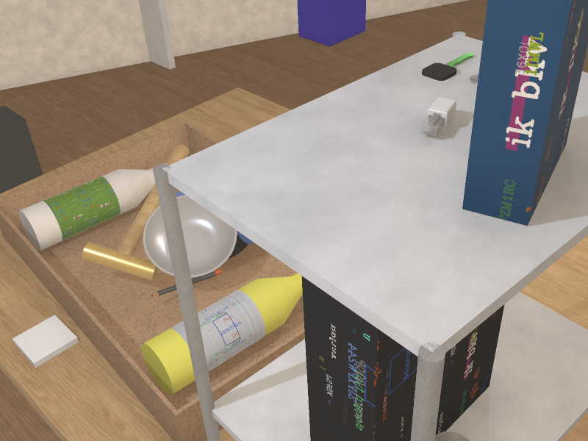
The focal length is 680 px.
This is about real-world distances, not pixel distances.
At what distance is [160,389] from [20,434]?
1032mm

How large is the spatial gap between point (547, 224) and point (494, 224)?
28mm

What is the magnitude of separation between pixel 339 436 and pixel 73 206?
0.80 metres

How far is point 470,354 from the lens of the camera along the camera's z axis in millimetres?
511

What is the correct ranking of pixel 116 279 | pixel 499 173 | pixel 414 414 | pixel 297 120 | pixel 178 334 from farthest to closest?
pixel 116 279, pixel 178 334, pixel 297 120, pixel 499 173, pixel 414 414

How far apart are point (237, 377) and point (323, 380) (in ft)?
1.26

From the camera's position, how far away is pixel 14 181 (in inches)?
96.09

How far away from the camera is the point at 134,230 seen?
41.06 inches

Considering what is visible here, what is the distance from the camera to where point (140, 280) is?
1.08 meters

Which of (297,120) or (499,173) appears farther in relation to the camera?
(297,120)

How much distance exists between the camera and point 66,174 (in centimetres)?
122.6

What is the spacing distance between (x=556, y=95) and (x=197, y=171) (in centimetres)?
21.5

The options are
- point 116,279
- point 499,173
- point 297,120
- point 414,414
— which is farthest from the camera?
point 116,279

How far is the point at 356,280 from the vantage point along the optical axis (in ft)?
1.11

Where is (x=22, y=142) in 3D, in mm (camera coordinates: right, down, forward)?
(-966, -276, 2403)

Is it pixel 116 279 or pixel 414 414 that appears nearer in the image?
pixel 414 414

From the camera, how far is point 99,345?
3.098 feet

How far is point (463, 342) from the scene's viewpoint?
0.49m

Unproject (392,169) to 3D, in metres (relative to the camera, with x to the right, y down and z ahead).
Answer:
(0.061, -0.032, 0.419)

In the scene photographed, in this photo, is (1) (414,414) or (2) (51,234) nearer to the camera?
(1) (414,414)

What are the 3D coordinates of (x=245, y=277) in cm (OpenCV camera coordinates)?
(-7.8, 9.1, 107.7)

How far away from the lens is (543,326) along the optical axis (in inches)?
24.79

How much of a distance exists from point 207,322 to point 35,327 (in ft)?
0.95
